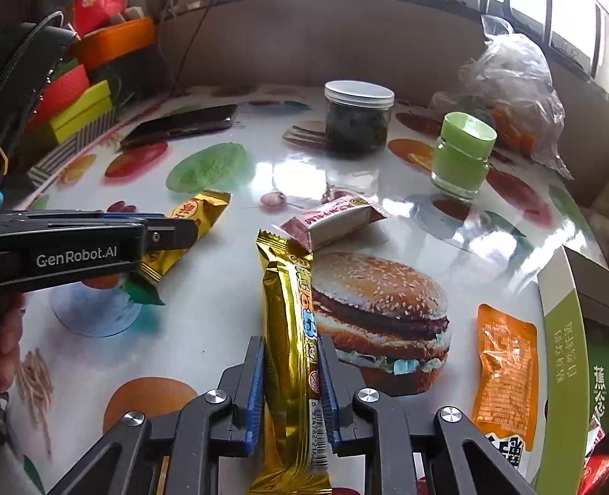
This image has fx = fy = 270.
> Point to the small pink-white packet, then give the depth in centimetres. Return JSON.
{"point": [333, 224], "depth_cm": 16.1}
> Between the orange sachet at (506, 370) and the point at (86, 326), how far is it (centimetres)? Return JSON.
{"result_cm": 24.8}
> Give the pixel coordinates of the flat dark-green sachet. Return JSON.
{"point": null}
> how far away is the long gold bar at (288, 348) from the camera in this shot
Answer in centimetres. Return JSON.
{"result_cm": 10.0}
